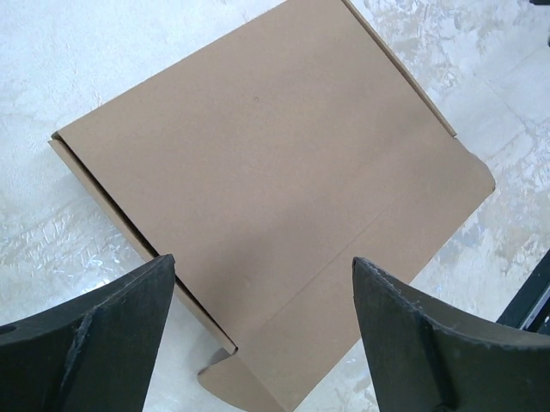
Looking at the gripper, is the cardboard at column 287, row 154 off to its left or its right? Right.
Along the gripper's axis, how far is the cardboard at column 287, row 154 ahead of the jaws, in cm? 11.5 centimeters.
